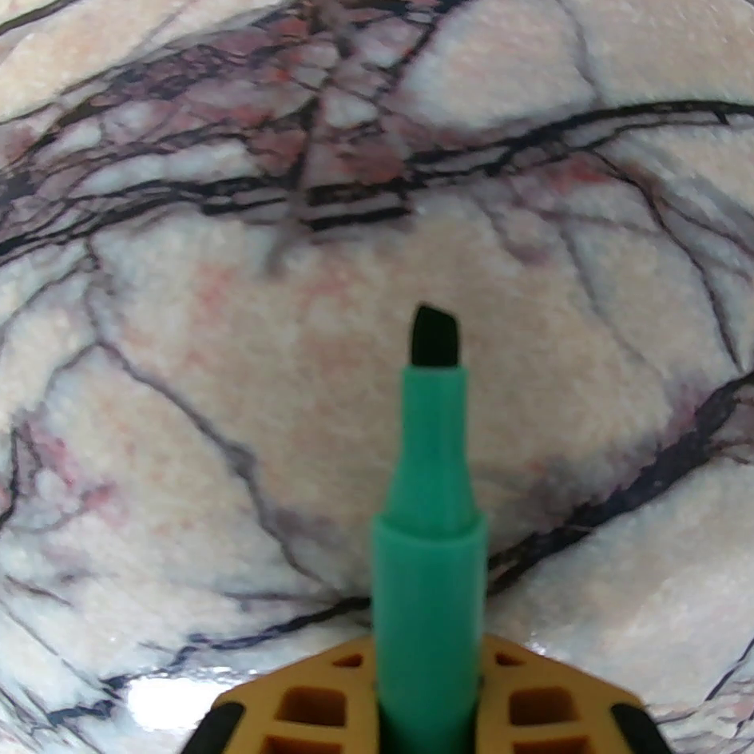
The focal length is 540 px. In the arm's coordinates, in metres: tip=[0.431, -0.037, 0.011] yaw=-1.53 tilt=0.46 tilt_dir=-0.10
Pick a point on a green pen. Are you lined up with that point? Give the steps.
Green pen: pixel (426, 543)
Spot straight below the gripper: (442, 616)
Error right in the picture ≈ -0.004 m
Error up in the picture ≈ 0.027 m
Picture right, in the arm's axes = (cos(yaw), sin(yaw)) = (cos(-1.53), sin(-1.53)) = (0.041, -0.999)
Picture up, in the arm's axes = (-sin(yaw), cos(yaw)) = (0.999, 0.041)
Move = error right · picture right + error up · picture up = -0.004 · (0.041, -0.999) + 0.027 · (0.999, 0.041) = (0.027, 0.005) m
Goal = tip + move = (0.431, -0.037) + (0.027, 0.005) = (0.458, -0.032) m
Length of the move = √(0.027² + 0.005²) = 0.027 m
Lined up (within 0.02 m)? 0.027 ≥ 0.02, so no
